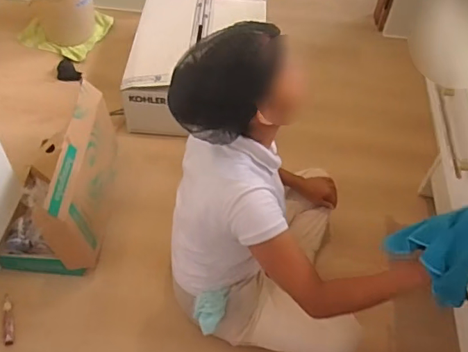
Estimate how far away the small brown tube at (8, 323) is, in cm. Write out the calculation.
Edge pixels: (7, 294), (9, 345)
Actual size ~ 14.3 cm
Size in pixels = sqrt((9 - 7)**2 + (345 - 294)**2) = 51 px
Focal length ~ 490 px
Distance from the camera = focal length * actual size / size in pixels = 490 * 14.3 / 51 = 137.4 cm
